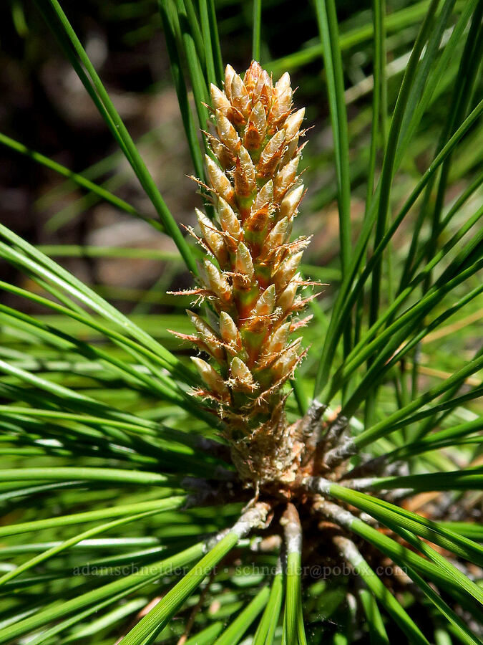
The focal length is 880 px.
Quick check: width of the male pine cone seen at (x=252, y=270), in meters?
0.013 meters
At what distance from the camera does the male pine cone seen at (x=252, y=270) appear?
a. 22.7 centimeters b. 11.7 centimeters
b. 11.7 centimeters
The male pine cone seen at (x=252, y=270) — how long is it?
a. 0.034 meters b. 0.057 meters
b. 0.057 meters
